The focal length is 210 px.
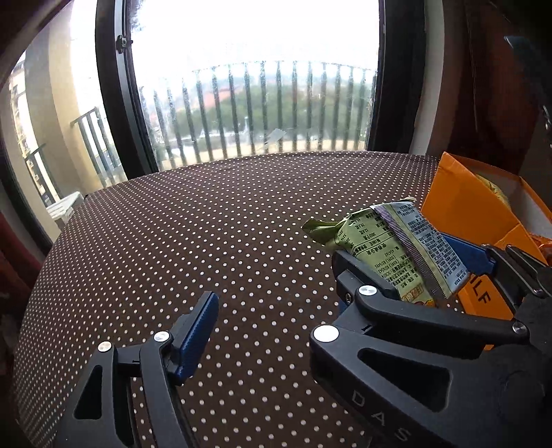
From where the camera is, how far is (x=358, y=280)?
100 mm

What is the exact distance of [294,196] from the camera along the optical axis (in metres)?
0.295

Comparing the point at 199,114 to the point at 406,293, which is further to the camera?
the point at 199,114

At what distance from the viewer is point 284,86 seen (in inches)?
17.78

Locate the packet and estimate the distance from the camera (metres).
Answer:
[390, 248], 0.110 metres

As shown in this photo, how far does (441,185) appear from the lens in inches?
7.42

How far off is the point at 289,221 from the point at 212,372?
0.617 ft

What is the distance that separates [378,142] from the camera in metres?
0.554

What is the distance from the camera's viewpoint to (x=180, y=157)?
0.548 metres

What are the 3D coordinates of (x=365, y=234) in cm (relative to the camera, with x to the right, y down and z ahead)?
(5.0, -0.3, 11.6)

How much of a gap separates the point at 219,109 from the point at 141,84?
0.794 feet

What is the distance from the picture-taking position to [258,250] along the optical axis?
22.7 centimetres

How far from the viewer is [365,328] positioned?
7.2 centimetres

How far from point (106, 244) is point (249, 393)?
28.1 cm

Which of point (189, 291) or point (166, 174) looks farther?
point (166, 174)

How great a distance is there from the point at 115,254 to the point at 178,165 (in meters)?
0.428

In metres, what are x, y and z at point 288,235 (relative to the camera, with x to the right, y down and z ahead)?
(0.011, -0.004, 0.242)

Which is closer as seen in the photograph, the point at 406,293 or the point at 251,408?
the point at 406,293
